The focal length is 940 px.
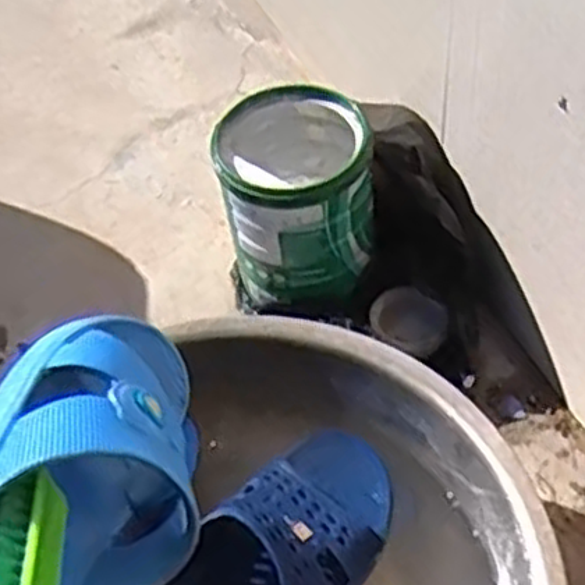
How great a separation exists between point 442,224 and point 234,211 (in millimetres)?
173

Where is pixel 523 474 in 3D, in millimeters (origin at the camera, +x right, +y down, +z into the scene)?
(146, 116, 590)

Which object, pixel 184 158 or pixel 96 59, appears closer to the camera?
pixel 184 158

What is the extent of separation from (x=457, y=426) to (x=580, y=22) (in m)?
0.269

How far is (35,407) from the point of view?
1.368 ft

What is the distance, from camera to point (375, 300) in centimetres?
83.5

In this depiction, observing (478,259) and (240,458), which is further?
(478,259)

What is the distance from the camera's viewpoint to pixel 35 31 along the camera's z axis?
117.5cm

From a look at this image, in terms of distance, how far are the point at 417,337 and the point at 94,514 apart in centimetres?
40.9

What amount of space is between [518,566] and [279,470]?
0.564ft

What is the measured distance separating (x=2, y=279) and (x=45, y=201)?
97 mm

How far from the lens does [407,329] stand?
0.822 meters

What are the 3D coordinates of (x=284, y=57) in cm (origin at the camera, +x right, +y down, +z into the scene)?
(-0.9, -28.1, 113.3)

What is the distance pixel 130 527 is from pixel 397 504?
249 mm

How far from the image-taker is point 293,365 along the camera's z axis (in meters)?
0.689

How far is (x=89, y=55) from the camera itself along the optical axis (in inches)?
44.11

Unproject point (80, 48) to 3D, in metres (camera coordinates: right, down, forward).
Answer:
(-0.249, -0.287, 1.128)

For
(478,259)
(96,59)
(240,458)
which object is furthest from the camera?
(96,59)

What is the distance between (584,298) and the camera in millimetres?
669

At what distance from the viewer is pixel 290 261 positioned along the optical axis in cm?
78.0

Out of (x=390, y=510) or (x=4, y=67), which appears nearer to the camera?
(x=390, y=510)

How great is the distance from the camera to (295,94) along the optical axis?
78.9 centimetres

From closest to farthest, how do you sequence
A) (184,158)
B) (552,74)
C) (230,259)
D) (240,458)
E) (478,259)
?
(552,74) → (240,458) → (478,259) → (230,259) → (184,158)
